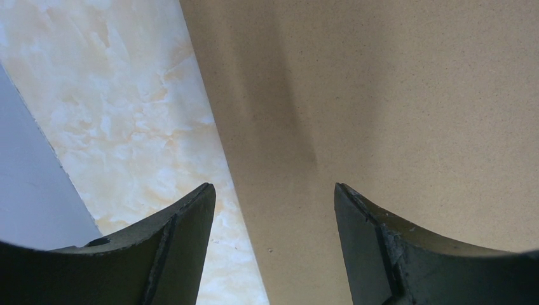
If I wanted my jaws lined up with the brown backing board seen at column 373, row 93, how far would I slide sideways?
(A) left by 6 centimeters
(B) right by 6 centimeters

(B) right by 6 centimeters

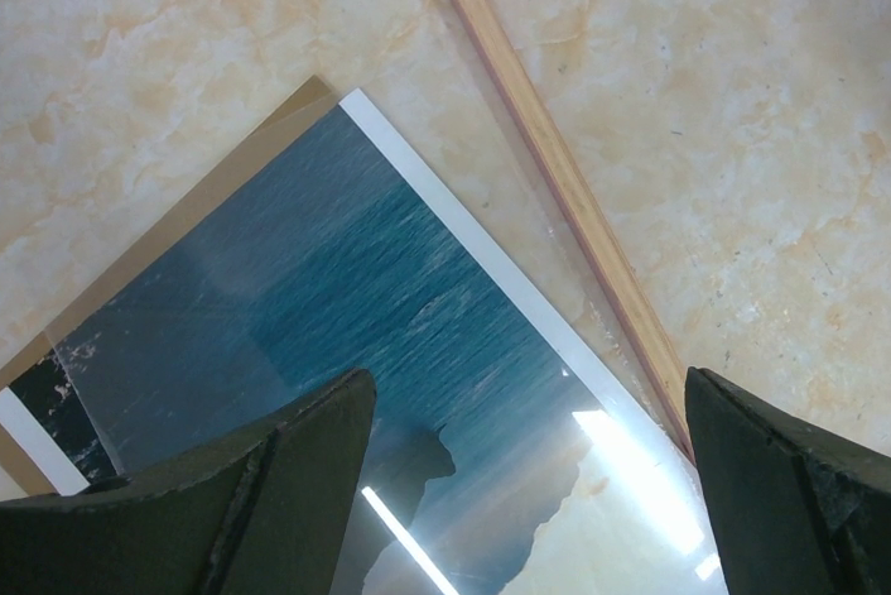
If I wanted my jaws lined up with the white strip seen at column 52, row 454, how far would I slide sideways?
(A) right by 29 centimeters
(B) left by 29 centimeters

(B) left by 29 centimeters

